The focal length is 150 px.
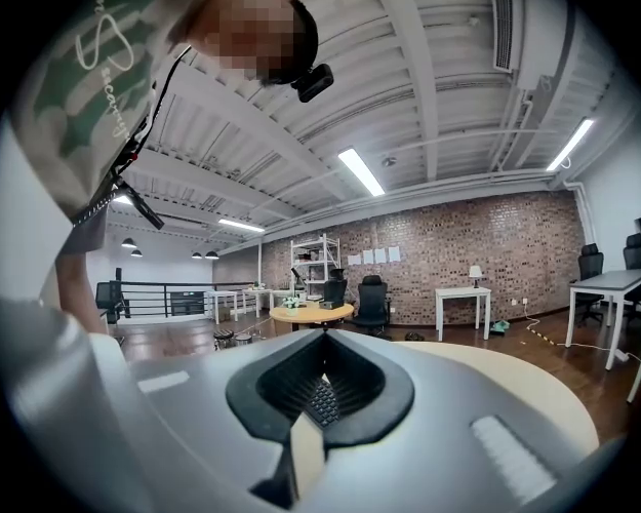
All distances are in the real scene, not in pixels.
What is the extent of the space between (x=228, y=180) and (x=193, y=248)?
400.5 centimetres

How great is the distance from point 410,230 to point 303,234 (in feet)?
8.907

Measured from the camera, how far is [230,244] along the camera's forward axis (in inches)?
220.39

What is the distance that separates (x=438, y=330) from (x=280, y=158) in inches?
154.66

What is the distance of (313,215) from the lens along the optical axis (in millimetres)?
3568

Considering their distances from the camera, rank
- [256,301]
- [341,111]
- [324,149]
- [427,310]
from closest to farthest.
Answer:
[341,111]
[324,149]
[427,310]
[256,301]

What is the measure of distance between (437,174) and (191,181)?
14.346 feet

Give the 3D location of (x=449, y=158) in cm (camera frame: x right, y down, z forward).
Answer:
(214.3, -164.5, 181.9)

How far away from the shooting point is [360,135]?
5.656 feet

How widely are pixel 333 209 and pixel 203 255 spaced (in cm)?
525.8

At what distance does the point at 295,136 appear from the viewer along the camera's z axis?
1.745 meters

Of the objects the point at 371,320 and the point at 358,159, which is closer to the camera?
the point at 358,159

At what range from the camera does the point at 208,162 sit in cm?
198.6

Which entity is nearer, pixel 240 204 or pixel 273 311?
pixel 273 311

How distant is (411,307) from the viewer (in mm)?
2558

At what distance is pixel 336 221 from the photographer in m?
3.608

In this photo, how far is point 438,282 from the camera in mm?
2326

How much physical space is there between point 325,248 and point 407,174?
216.2 centimetres

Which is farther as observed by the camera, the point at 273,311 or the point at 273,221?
the point at 273,221

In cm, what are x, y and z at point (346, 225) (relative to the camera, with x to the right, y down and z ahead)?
(59.8, -73.4, 352.2)

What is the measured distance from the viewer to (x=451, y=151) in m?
1.654

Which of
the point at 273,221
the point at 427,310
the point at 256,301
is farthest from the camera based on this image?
the point at 273,221

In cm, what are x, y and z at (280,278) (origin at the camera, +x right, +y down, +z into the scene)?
(-120.5, 66.4, 454.8)
